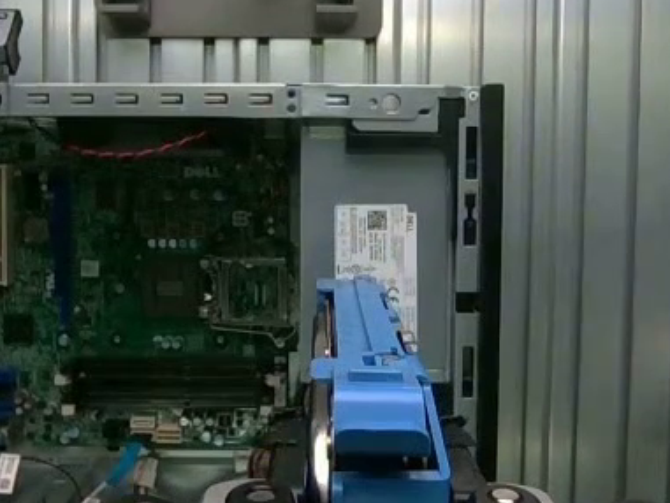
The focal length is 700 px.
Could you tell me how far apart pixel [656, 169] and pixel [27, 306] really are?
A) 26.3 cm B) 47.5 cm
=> B) 47.5 cm
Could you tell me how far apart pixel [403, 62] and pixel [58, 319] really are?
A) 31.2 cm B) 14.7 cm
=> A) 31.2 cm
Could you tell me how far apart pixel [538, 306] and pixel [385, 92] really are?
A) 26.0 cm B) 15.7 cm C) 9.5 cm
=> A) 26.0 cm
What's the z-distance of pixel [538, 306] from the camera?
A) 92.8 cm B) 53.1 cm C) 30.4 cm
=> B) 53.1 cm
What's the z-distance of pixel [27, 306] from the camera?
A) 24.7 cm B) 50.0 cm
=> B) 50.0 cm
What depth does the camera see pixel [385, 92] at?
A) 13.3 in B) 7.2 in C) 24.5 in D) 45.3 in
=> A) 13.3 in
